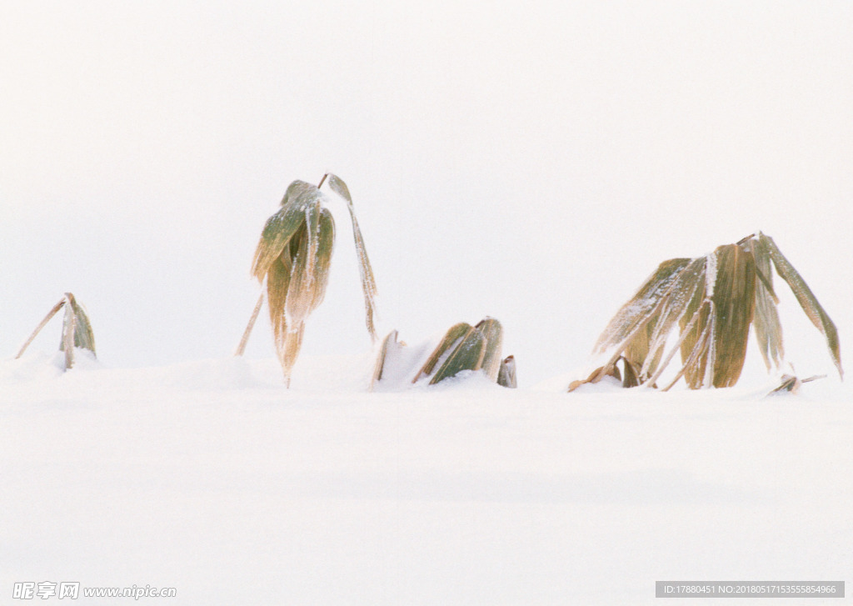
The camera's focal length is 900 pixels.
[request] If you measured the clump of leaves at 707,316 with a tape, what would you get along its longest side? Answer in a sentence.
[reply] In the real world, the longest dimension of the clump of leaves at 707,316 is about 0.3 m.
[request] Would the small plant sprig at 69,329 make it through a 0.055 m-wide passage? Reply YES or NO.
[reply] NO
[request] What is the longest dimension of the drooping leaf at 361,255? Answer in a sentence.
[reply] The longest measurement of the drooping leaf at 361,255 is around 0.2 m.
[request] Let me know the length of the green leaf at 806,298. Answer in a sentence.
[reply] Along its longest axis, the green leaf at 806,298 measures 0.2 m.
